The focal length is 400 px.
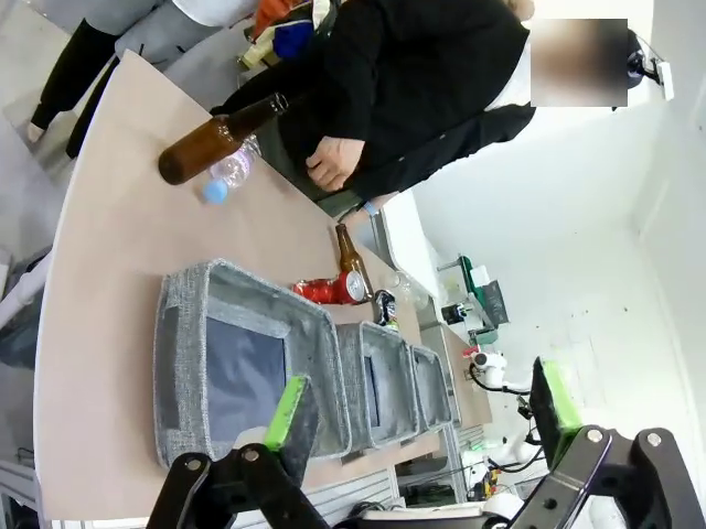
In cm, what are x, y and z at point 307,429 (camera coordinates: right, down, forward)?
(-1.6, 5.6, 13.2)

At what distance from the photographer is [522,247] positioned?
3932 millimetres

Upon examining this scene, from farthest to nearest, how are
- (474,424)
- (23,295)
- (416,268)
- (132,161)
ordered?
(474,424) → (416,268) → (23,295) → (132,161)

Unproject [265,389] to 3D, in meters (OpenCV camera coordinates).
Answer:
(-0.124, 0.168, 0.538)

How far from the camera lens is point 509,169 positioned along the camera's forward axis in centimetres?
290.8

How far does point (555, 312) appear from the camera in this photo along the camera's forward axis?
3.69m

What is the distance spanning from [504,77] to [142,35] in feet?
2.87

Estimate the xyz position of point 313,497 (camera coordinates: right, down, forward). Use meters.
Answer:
(-0.085, 0.487, 0.762)

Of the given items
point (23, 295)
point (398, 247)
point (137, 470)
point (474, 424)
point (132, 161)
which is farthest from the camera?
point (474, 424)

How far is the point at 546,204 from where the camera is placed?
3.32 metres

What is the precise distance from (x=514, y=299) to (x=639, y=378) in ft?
5.15

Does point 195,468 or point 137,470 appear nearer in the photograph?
point 195,468

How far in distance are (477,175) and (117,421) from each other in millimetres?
3035

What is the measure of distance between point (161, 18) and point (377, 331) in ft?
2.94

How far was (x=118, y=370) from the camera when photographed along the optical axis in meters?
0.35

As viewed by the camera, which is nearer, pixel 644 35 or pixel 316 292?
pixel 316 292

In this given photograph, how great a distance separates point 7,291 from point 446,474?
2081mm

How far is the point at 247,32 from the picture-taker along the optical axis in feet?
7.47

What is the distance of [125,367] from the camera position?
0.35 metres

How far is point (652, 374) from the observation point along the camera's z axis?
296.2cm

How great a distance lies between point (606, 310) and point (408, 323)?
3190mm

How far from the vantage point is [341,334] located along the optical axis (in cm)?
66.5
